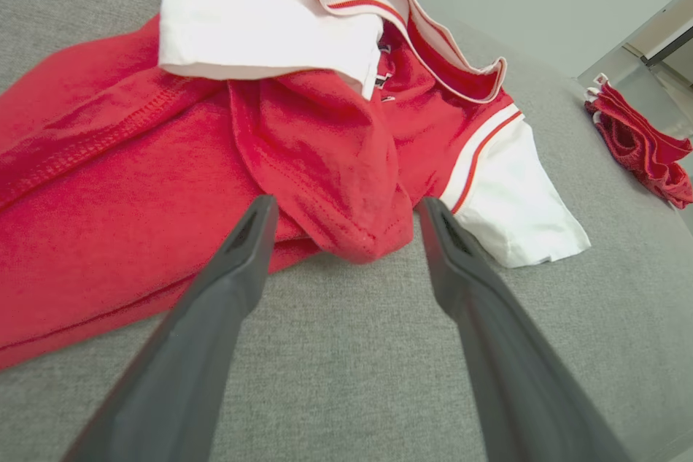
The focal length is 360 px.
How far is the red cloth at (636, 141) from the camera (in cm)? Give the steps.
Physical size: about 15.4 cm
Endpoints: (586, 106), (688, 178)
Size in the image = sqrt((688 - 586)^2 + (178 - 106)^2) = 125 px
Distance from the camera = focal length * physical size / size in the image = 360 * 15.4 / 125 = 44.4 cm
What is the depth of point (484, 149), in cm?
24.6
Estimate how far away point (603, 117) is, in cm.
45.8
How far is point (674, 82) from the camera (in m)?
3.32
